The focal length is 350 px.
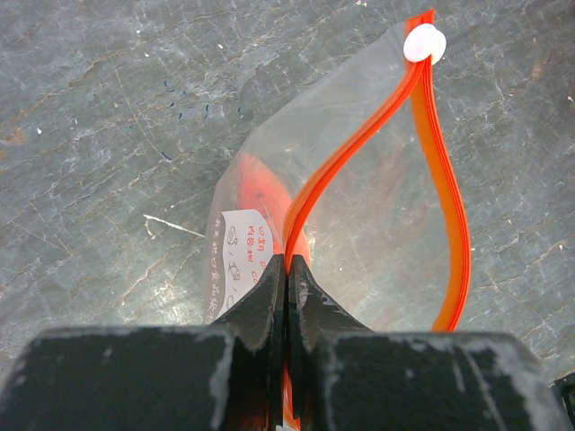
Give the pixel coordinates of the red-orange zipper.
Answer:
(442,180)

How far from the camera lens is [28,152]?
320 mm

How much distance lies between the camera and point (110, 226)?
13.07 inches

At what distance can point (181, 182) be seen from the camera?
0.345m

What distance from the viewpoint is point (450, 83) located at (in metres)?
0.402

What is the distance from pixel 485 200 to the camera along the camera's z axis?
40.7 centimetres

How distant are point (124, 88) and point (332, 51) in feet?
0.711

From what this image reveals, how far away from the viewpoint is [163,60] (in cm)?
34.4

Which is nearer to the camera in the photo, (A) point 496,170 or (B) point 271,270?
(B) point 271,270

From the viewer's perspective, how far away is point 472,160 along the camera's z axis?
405 millimetres

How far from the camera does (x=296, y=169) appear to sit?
36.2 centimetres

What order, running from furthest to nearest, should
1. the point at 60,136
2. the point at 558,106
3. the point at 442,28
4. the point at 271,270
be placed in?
the point at 558,106 > the point at 442,28 > the point at 60,136 > the point at 271,270

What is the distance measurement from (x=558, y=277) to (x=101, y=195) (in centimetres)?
52.3

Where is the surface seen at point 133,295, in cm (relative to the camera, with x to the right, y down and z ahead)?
(-15.3, 7.8, 33.4)

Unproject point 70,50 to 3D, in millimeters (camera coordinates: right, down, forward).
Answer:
(-211, -156, 329)

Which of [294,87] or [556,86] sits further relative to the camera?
[556,86]

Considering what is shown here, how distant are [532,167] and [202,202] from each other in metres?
0.389

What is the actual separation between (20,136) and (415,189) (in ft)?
1.302
